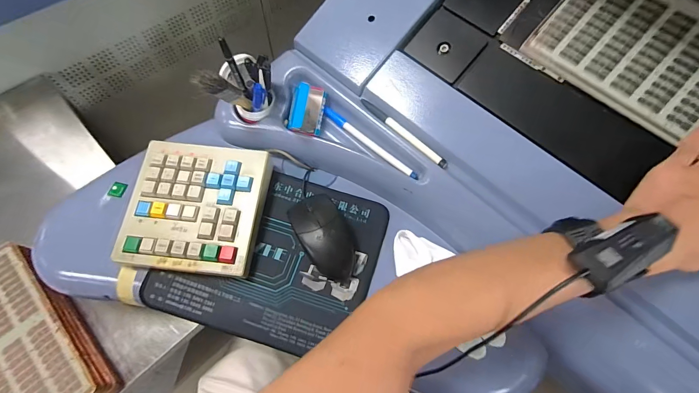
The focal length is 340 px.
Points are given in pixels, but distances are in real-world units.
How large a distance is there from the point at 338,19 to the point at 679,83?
1.256 feet

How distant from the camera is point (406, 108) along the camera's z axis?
408 mm

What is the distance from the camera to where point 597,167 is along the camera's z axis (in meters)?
0.348

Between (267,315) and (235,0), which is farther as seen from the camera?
(235,0)

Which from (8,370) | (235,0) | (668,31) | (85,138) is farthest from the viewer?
(235,0)

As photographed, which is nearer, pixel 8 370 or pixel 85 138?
pixel 8 370

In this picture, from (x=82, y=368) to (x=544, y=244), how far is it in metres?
0.538

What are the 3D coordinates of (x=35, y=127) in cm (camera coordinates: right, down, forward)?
(-55.7, -12.2, 59.7)

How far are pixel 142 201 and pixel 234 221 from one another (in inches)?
4.65

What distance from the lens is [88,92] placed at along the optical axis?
753 mm

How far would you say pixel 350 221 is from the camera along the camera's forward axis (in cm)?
42.9

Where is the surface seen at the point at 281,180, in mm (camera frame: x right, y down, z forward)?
(-92, -22, 454)

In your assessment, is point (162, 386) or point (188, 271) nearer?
point (188, 271)

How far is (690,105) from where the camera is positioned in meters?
0.338

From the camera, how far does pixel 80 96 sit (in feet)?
2.441

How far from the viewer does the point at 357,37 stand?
436 mm

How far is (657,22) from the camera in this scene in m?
0.355

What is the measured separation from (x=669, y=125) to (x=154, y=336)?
0.669 m

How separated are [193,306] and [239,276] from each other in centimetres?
6.8

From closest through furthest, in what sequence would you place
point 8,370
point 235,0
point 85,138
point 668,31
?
point 668,31, point 8,370, point 85,138, point 235,0

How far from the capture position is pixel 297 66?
44.9cm

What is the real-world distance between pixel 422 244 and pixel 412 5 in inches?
11.74

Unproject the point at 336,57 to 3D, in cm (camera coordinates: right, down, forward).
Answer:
(-1.7, -18.1, 43.9)
